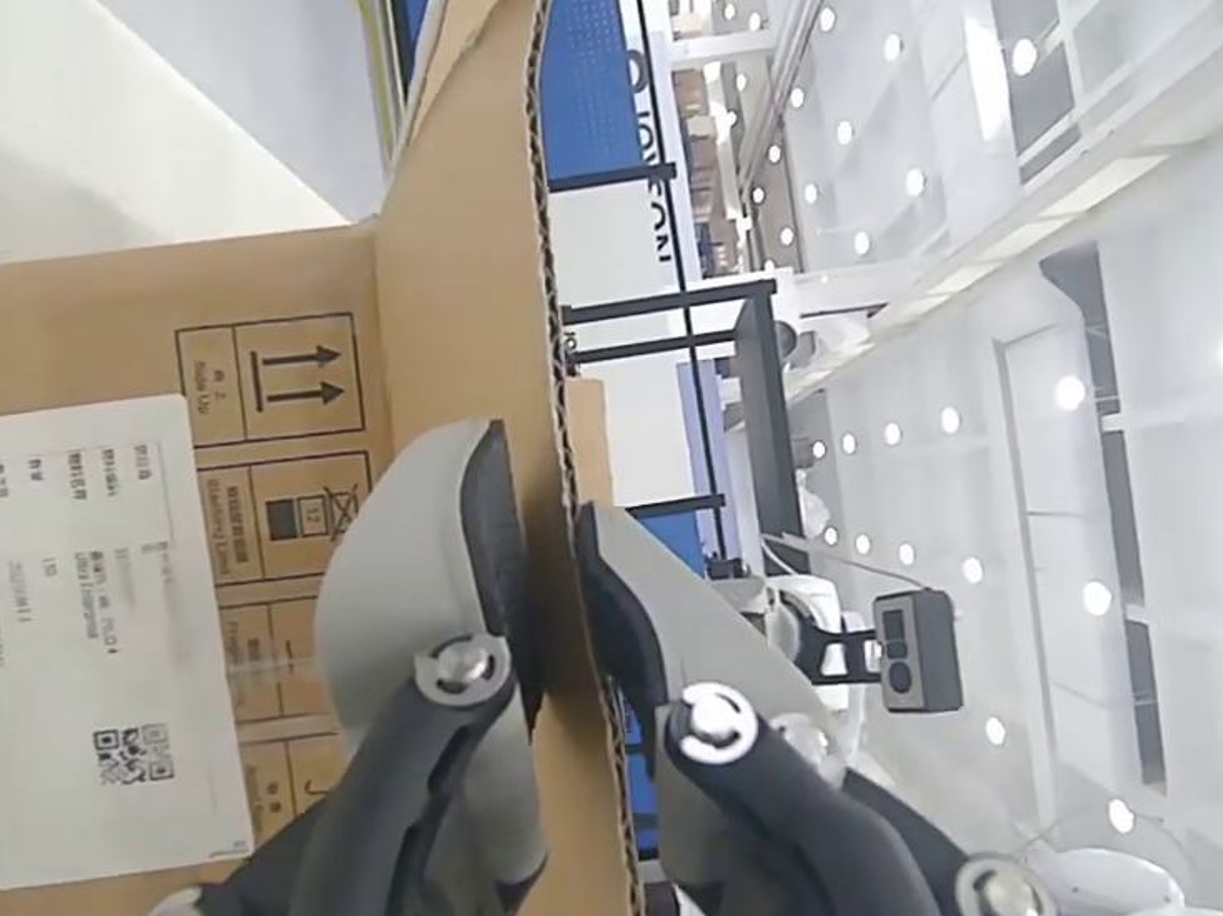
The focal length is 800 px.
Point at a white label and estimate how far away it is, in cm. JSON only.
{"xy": [59, 520], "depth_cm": 21.2}
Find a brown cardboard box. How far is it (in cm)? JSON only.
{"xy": [304, 355], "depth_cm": 22.2}
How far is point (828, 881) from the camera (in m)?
0.068
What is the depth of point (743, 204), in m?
5.966
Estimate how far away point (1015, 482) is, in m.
5.960
